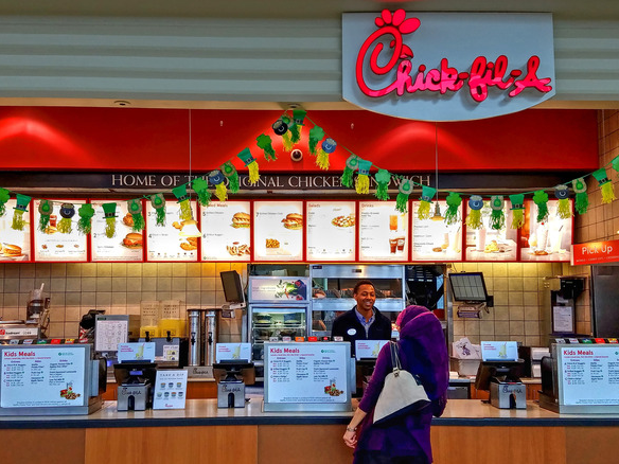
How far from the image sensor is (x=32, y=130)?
22.1 ft

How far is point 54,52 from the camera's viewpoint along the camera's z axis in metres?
4.37

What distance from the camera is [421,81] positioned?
4.34 metres

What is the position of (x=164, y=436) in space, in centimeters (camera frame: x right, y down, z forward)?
(-83, 117, 414)

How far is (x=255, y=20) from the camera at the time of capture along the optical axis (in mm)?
4459

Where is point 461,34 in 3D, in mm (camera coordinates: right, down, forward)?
(916, -1191, 4404)

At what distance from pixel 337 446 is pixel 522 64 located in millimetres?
2517

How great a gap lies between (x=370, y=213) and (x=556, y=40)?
305cm

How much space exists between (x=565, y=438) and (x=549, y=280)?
134 inches

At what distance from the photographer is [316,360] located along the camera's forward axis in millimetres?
4412

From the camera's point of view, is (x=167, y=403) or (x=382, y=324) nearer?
(x=167, y=403)

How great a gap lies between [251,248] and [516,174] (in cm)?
268

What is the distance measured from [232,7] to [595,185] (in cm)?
431

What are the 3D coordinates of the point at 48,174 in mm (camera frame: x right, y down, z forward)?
(-2496, -552, 6896)

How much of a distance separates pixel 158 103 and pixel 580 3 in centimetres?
260

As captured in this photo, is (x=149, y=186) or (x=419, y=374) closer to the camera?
(x=419, y=374)

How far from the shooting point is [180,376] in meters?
4.56

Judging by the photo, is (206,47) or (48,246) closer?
(206,47)

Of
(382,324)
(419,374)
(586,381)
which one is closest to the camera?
(419,374)

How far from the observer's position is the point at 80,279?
770cm

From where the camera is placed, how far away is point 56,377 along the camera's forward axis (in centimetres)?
432

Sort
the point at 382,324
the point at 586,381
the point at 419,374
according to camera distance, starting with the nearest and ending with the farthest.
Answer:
the point at 419,374 → the point at 586,381 → the point at 382,324

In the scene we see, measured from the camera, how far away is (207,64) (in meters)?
4.41
